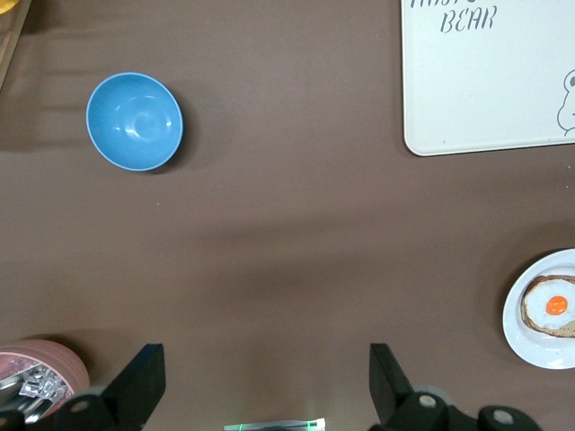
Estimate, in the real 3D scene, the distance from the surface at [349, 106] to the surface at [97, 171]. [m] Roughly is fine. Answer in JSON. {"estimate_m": 0.41}
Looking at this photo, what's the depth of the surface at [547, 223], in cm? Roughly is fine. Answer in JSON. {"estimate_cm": 58}
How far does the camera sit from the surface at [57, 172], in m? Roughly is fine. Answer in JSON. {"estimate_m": 0.55}
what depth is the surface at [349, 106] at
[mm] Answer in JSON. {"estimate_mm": 536}
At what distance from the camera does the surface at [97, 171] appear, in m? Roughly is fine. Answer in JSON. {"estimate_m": 0.55}
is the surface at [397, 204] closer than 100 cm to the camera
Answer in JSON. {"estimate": true}
